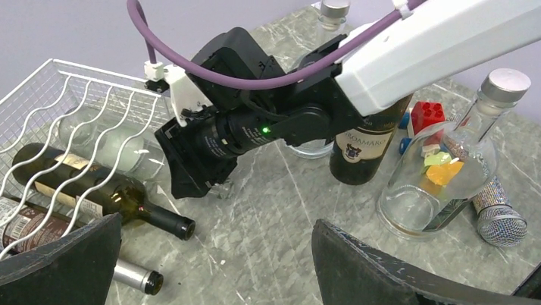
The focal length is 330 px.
**Question:** Relative to my fingertips, how far to the side is the wine bottle seen at (120, 197) (millimetres)? No need to be exact.
**Answer:** Left 146 millimetres

**Question:** How far is the wine bottle seen at (120, 197) beyond where the jaws currently end, along the gripper axis (millimetres)? No need to be exact.
**Answer:** 188 millimetres

